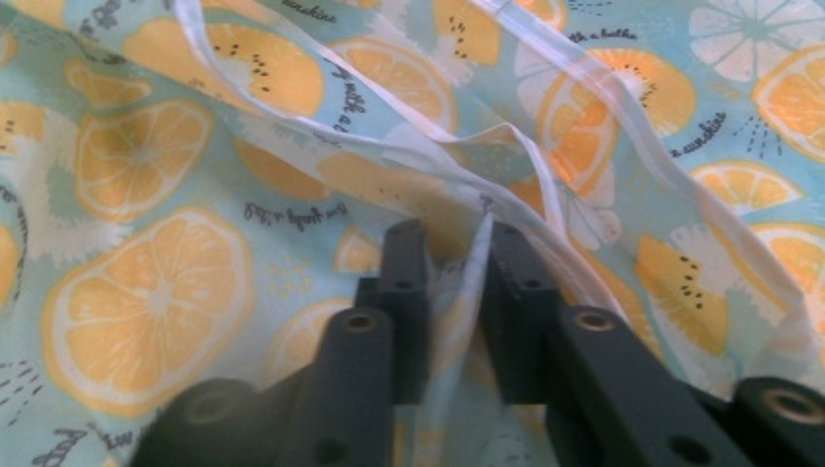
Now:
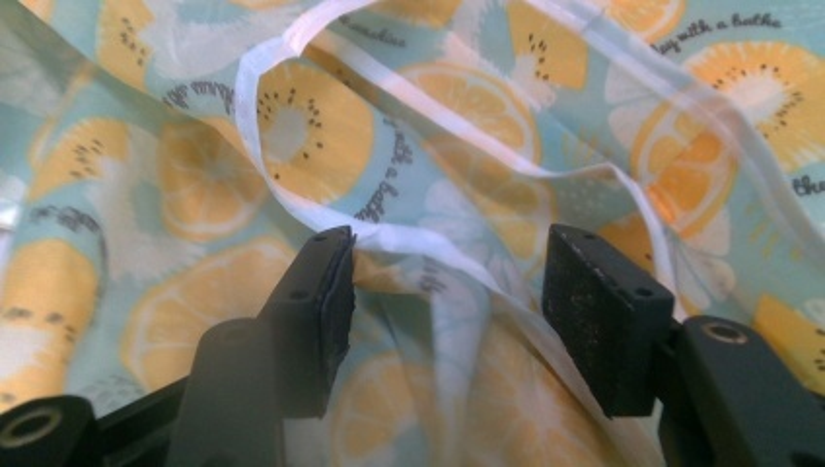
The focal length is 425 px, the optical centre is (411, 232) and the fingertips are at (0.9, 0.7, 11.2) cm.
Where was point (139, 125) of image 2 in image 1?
[57, 111]
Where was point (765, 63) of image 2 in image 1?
[628, 63]
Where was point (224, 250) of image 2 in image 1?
[149, 224]
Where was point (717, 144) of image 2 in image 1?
[603, 109]
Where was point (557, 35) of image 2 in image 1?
[474, 17]
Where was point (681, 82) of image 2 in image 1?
[575, 56]
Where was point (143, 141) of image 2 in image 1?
[61, 126]
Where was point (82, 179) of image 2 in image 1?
out of view
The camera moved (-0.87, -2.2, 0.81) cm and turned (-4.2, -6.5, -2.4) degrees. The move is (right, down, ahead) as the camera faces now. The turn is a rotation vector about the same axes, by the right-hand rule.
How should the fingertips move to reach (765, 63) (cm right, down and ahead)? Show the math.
Match in image 1: (628, 63)
Lens distortion: small
Without the rotation = (628, 63) rotated by (4.2, 6.5, 2.4) degrees = (710, 23)
Shift in x = 710 - 765 = -55 px
Pixels from centre = 710 - 411 = 299 px
Depth = (focal length * move right - pixels from centre * move ahead) / shift = (425 * (-0.87) - 299 * 0.81) / (-55) = (-369.75 - 242.19) / (-55) = -611.94 / (-55) = 11.1 cm
Right of the camera = (x - centre x) * depth / focal length = (765 - 411) * 11.1 / 425 = 9.2 cm
Down from the camera = (y - centre y) * depth / focal length = (63 - 232) * 11.1 / 425 = -4.4 cm
Offset = (right, down, depth) - fingertips = (9.2, -4.4, 11.1) - (0.9, 0.7, 11.2) = (8.3, -5.1, -0.1) cm
If I closed now, would that point be between the fingertips? no
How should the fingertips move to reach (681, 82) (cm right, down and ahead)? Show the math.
Match in image 1: (575, 56)
Lens distortion: small
Without the rotation = (575, 56) rotated by (4.2, 6.5, 2.4) degrees = (649, 16)
Shift in y = 16 - 82 = -66 px
Pixels from centre = 16 - 232 = -216 px
Depth = (focal length * move down - pixels from centre * move ahead) / shift = (425 * (-2.2) - (-216) * 0.81) / (-66) = (-935 - (-174.96)) / (-66) = -760.04 / (-66) = 11.5 cm
Right of the camera = (x - centre x) * depth / focal length = (681 - 411) * 11.5 / 425 = 7.3 cm
Down from the camera = (y - centre y) * depth / focal length = (82 - 232) * 11.5 / 425 = -4.1 cm
Offset = (right, down, depth) - fingertips = (7.3, -4.1, 11.5) - (0.9, 0.7, 11.2) = (6.4, -4.8, 0.3) cm
If I closed now, would that point be between the fingertips? no
